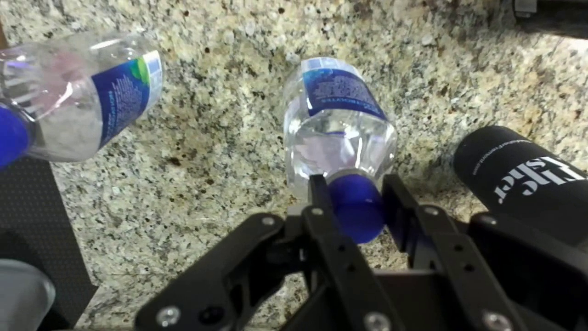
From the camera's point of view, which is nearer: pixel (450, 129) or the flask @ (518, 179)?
Should be the flask @ (518, 179).

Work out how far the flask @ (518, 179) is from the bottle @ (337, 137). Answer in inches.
Best guess: 6.9 in.

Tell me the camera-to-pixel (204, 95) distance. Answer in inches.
Looks like 12.7 in.

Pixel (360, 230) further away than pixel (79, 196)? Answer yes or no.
No.

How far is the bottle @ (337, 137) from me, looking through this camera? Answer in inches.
Around 7.3 in.

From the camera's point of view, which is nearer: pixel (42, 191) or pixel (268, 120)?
Pixel (268, 120), I think.

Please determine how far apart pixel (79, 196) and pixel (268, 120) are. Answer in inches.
Approximately 8.9 in.

